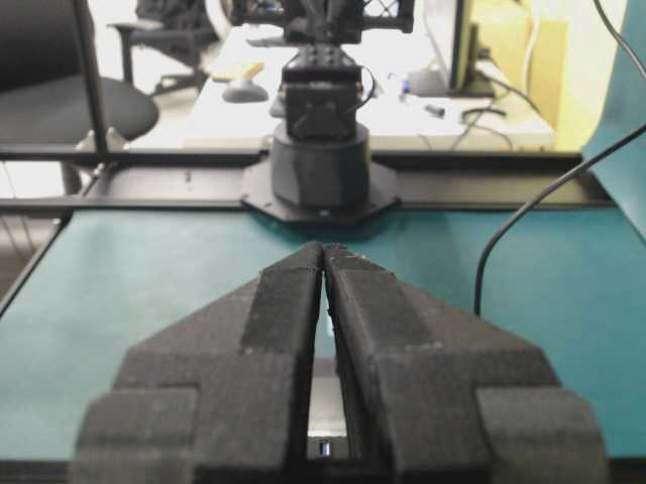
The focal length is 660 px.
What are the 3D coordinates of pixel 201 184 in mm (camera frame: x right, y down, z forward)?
(-155, -88, 860)

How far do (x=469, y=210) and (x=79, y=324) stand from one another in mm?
469

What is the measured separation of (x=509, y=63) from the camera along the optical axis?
5.564 feet

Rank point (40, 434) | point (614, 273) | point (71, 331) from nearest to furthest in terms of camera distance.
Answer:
point (40, 434) → point (71, 331) → point (614, 273)

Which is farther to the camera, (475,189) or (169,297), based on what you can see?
(475,189)

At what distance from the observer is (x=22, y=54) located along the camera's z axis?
1.804 m

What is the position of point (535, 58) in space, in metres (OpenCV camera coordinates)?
(0.558, -0.496, 1.693)

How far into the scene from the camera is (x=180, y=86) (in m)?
2.995

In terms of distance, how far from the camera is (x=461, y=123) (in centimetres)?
112.5

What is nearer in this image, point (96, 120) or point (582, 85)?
point (96, 120)

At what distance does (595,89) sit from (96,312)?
1.339 m

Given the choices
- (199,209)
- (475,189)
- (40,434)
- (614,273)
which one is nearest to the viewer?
(40,434)

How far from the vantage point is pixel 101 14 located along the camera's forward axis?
8.438 ft

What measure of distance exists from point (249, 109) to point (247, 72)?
7.33 inches

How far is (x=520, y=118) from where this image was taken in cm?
116.2

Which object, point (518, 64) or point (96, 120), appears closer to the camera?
point (96, 120)

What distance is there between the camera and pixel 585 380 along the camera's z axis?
553 mm

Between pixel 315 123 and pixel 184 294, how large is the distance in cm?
21.2

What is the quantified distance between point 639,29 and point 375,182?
1.055 ft

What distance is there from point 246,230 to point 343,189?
0.126 metres

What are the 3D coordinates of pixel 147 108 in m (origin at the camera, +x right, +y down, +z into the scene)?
(-0.437, -0.363, 1.672)

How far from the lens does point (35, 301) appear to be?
2.042ft

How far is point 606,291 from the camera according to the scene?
2.190 ft
